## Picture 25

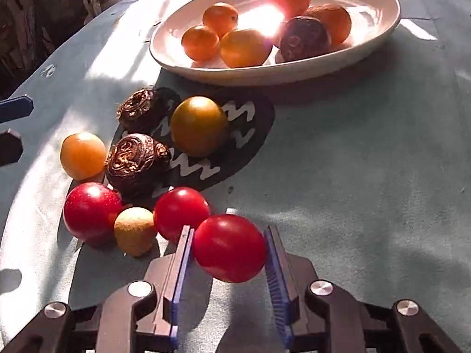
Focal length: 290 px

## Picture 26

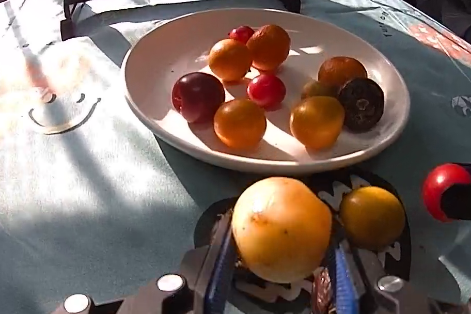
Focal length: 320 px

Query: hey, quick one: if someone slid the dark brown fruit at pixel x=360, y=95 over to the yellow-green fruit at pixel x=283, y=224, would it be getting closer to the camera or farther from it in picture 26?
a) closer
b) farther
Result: a
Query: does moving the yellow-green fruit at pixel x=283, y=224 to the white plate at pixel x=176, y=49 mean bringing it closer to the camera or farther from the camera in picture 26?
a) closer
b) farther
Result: b
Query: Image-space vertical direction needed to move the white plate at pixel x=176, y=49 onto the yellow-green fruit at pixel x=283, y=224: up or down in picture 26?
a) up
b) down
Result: b
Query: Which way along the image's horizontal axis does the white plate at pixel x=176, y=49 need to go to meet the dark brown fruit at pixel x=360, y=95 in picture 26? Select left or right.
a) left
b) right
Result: b
